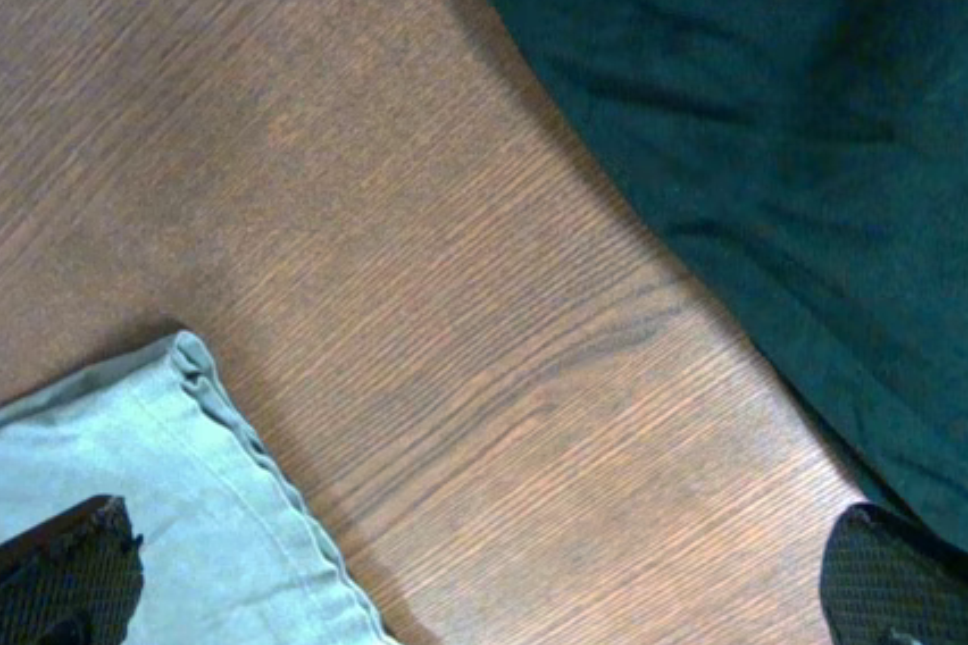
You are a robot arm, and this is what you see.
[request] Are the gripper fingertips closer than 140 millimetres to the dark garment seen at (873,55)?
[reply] nope
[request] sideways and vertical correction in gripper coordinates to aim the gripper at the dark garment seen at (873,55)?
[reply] right 126 millimetres, then up 35 millimetres
